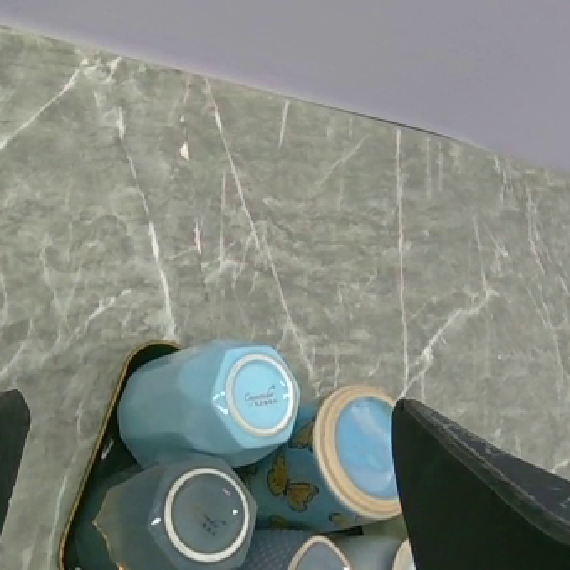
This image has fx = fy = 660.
Someone behind the camera is looking at the butterfly mug @ <342, 455>. Which way should they turn their head to see the dark grey mug @ <175, 520>, right or left?
A: right B: left
B: left
Turn the image a quarter turn anticlockwise: which of the dark grey mug @ <175, 520> or the faceted light blue mug @ <230, 398> is then nearer the right-hand edge?
A: the faceted light blue mug B: the dark grey mug
B: the dark grey mug
